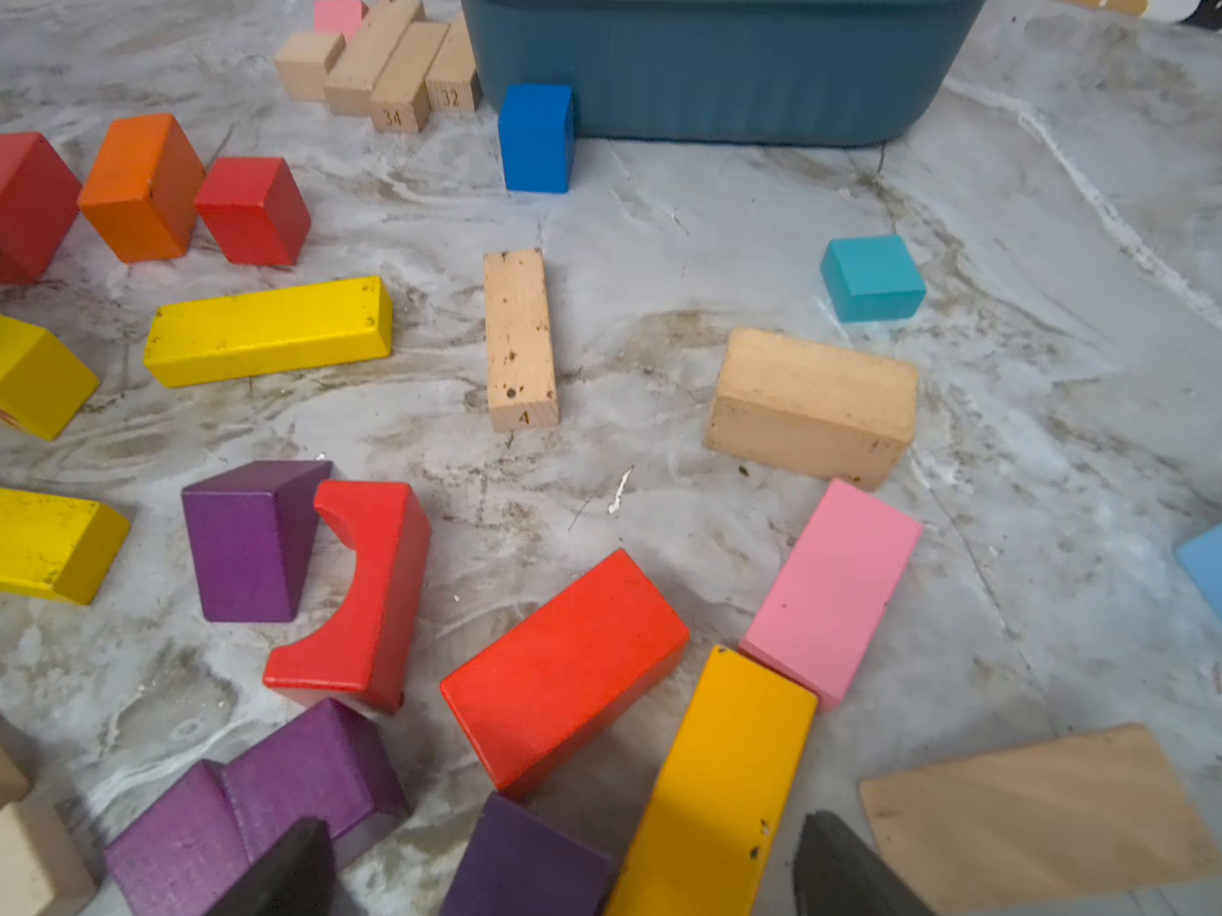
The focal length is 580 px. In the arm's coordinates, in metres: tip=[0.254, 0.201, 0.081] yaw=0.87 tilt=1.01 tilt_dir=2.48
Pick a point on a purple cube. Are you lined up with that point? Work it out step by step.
Purple cube: pixel (522, 898)
Where the gripper would land, going straight down: (581, 858)
Gap right in the picture ~ -0.013 m
Gap up in the picture ~ -0.007 m
Picture right, in the arm's axes = (cos(yaw), sin(yaw)) = (cos(0.87), sin(0.87)) = (0.645, 0.764)
Picture up, in the arm's axes = (-sin(yaw), cos(yaw)) = (-0.764, 0.645)
Move = gap right * picture right + gap up * picture up = -0.013 * (0.645, 0.764) + (-0.007) * (-0.764, 0.645) = (-0.003, -0.014) m
New position = tip + move = (0.254, 0.201) + (-0.003, -0.014) = (0.251, 0.187) m
Length of the move = sqrt((-0.003)**2 + (-0.014)**2) = 0.014 m
Lined up (within 0.02 m)? 0.014 < 0.02, so yes
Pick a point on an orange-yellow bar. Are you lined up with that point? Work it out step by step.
Orange-yellow bar: pixel (701, 826)
Where the gripper would land, going straight down: (581, 858)
Gap right in the picture ~ 0.028 m
Gap up in the picture ~ 0.007 m
Picture right, in the arm's axes = (cos(yaw), sin(yaw)) = (cos(0.87), sin(0.87)) = (0.645, 0.764)
Picture up, in the arm's axes = (-sin(yaw), cos(yaw)) = (-0.764, 0.645)
Move = gap right * picture right + gap up * picture up = 0.028 * (0.645, 0.764) + 0.007 * (-0.764, 0.645) = (0.013, 0.026) m
New position = tip + move = (0.254, 0.201) + (0.013, 0.026) = (0.267, 0.227) m
Length of the move = sqrt(0.013**2 + 0.026**2) = 0.029 m
Lined up (within 0.02 m)? 0.029 >= 0.02, so no
